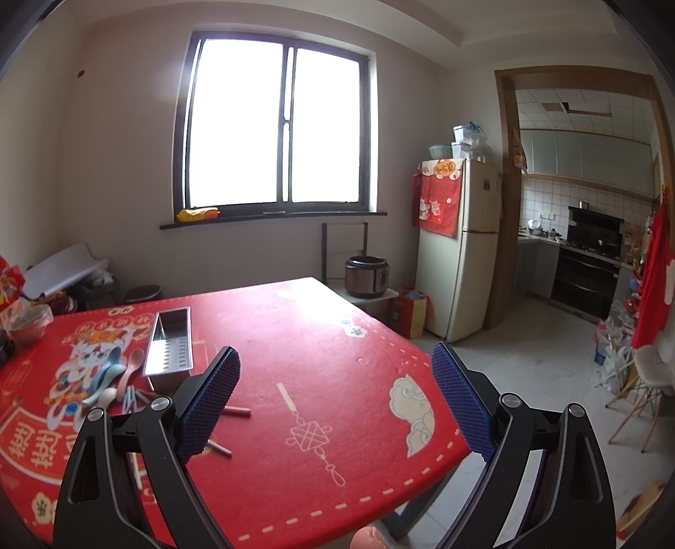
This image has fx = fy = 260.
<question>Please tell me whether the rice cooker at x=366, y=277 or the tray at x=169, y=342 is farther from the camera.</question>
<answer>The rice cooker</answer>
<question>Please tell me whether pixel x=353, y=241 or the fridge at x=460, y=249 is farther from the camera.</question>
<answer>Pixel x=353, y=241</answer>
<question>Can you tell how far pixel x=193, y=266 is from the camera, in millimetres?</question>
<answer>About 1397 mm</answer>
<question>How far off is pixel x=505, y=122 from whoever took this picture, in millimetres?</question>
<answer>About 1458 mm</answer>
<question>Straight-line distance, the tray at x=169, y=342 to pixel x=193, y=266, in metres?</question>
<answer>About 1.024 m</answer>
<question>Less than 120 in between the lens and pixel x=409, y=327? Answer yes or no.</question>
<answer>Yes</answer>
